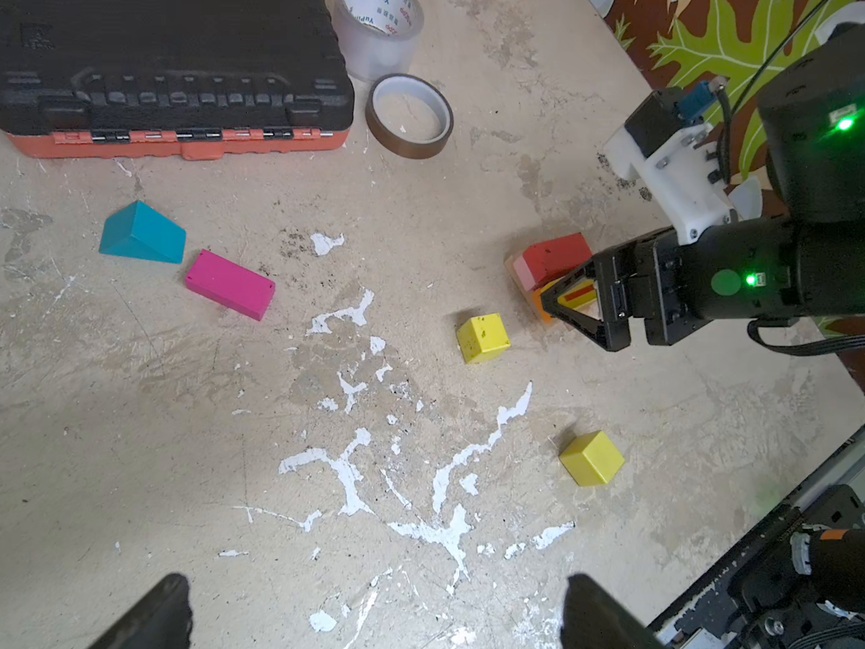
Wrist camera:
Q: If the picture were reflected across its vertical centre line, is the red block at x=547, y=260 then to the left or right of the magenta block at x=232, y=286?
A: left
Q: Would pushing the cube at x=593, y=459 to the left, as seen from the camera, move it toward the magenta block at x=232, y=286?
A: yes
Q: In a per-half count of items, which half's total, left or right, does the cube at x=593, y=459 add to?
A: right
